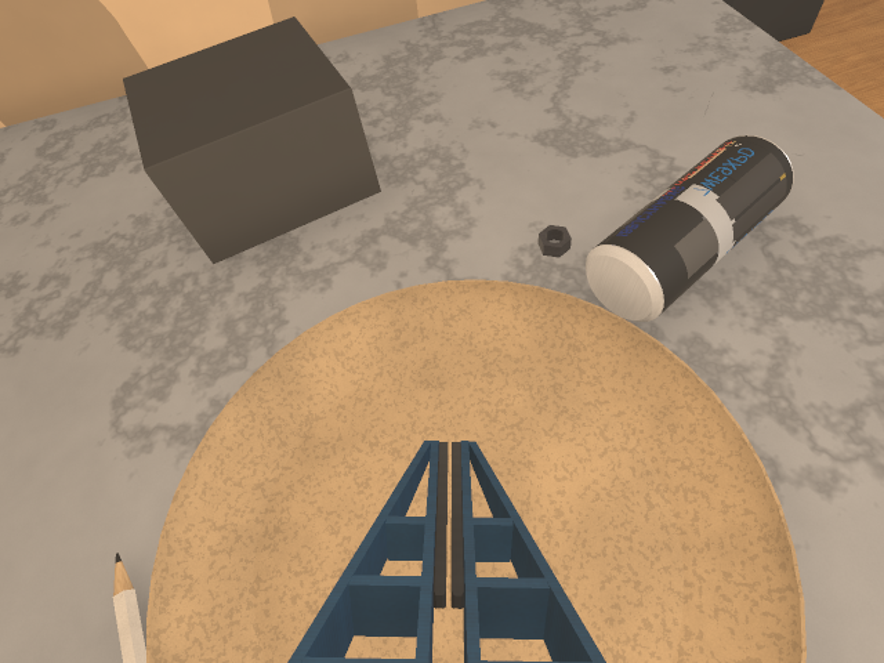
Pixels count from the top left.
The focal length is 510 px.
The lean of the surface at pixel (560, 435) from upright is 90°.
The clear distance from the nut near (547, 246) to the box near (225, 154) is 13.6 cm.
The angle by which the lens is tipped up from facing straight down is 35°.
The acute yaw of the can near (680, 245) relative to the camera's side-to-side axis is 41°.
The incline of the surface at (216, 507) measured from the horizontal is 28°.
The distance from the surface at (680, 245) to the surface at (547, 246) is 8.7 cm.
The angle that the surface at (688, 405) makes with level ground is 38°.
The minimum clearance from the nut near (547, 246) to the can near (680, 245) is 3.0 cm.
